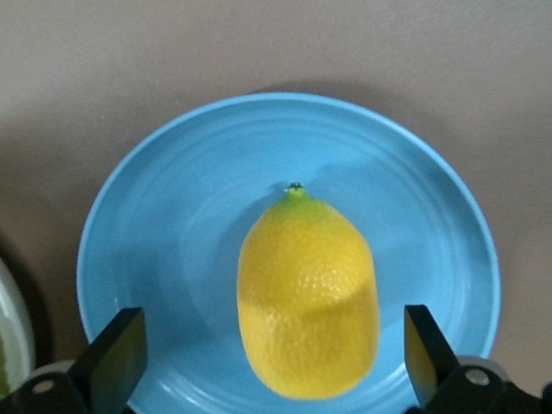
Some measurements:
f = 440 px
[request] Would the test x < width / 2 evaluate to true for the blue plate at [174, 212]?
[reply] yes
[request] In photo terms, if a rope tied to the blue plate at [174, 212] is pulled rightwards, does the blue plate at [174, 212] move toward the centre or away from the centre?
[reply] toward the centre
